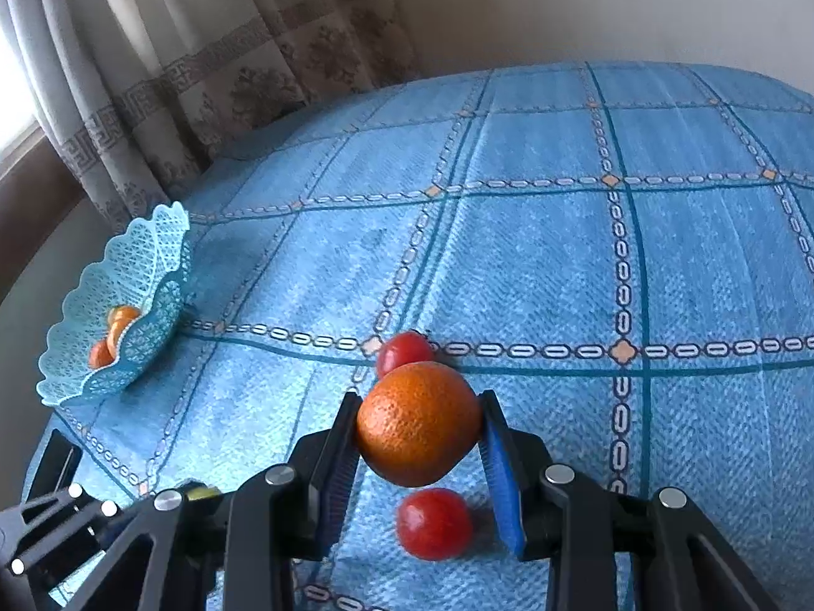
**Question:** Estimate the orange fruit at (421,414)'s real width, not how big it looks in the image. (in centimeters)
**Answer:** 3.6

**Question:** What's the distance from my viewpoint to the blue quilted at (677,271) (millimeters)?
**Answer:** 167

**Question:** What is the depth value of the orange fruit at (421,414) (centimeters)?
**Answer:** 9.7

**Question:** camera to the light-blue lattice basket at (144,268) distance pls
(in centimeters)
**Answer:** 32.2

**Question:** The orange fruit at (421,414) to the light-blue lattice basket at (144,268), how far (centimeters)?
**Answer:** 36.9

